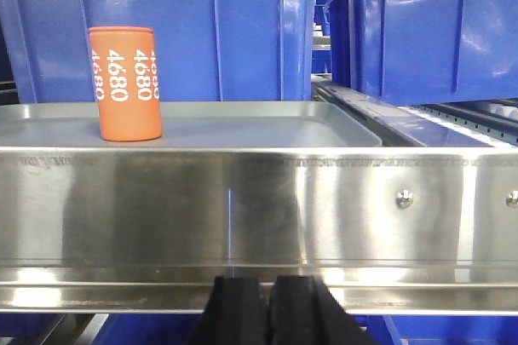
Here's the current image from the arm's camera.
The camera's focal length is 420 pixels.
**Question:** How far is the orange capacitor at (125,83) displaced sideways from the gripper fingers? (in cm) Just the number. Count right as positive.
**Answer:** -10

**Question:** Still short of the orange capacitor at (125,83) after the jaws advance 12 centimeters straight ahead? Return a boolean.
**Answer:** True

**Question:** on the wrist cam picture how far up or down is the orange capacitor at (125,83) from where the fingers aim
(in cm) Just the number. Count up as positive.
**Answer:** 3

